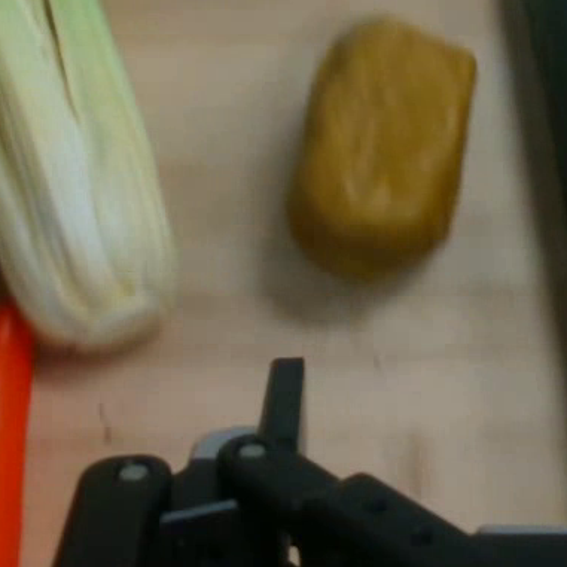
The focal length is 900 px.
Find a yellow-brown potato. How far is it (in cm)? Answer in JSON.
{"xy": [395, 154], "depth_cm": 29.7}
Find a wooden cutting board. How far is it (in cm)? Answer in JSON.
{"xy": [450, 384], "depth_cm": 31.1}
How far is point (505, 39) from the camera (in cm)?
34.3
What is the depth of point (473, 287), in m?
0.32
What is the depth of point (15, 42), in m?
0.30
